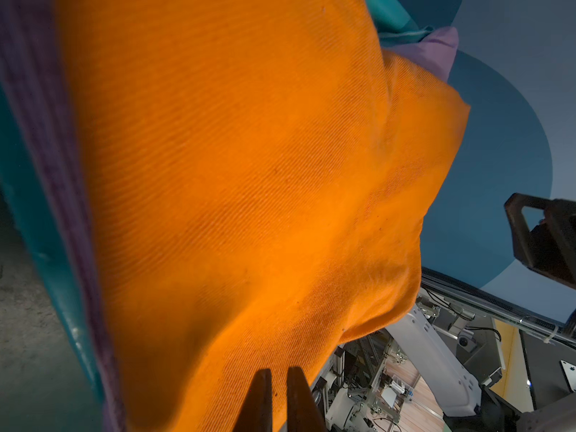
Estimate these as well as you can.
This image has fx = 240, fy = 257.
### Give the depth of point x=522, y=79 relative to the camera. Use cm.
40.9 centimeters

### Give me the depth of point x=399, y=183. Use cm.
18.0 centimeters

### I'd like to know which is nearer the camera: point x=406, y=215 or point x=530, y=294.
Point x=406, y=215

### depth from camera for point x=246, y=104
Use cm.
7.1 centimeters

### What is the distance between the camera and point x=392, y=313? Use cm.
23.2 centimeters

